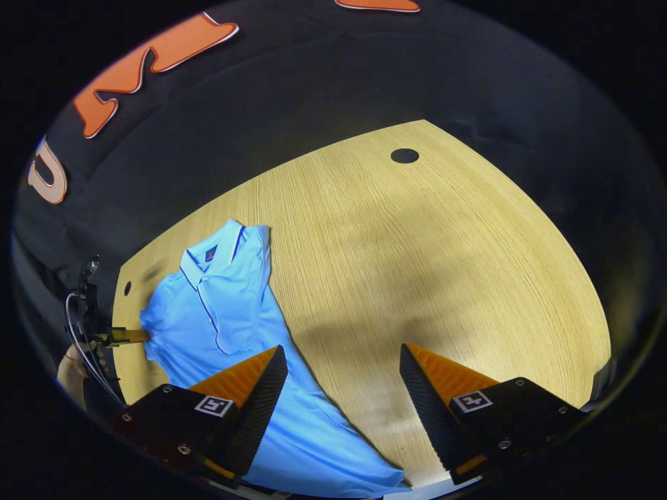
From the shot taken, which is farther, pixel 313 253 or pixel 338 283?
pixel 313 253

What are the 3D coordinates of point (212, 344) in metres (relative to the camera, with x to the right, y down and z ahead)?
(-0.174, 0.153, 0.258)

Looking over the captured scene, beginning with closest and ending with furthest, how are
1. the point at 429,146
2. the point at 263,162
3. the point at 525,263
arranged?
the point at 525,263 < the point at 429,146 < the point at 263,162

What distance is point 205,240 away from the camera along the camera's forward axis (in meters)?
0.386

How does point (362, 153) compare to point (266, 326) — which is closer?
point (266, 326)

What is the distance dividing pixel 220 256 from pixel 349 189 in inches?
9.60

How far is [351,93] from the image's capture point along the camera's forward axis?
319 millimetres

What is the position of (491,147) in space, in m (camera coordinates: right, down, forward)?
(0.366, -0.275, 0.368)

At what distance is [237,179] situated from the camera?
1.510ft

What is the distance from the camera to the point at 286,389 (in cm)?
19.8

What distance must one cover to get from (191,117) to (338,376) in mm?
495

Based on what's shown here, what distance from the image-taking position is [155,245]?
19.41 inches

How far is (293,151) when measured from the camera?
1.424 ft

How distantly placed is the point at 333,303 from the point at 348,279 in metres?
0.035

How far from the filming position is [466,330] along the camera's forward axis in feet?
0.587

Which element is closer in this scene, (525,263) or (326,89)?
(525,263)

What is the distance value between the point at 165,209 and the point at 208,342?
16.09 inches

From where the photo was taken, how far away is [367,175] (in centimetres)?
34.6

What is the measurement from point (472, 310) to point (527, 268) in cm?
9.4

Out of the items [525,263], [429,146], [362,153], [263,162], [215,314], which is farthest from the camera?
[263,162]

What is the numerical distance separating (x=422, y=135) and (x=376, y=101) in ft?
0.396

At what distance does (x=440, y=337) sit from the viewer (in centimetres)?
18.6

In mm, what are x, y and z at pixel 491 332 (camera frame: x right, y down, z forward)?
(159, 93, 167)
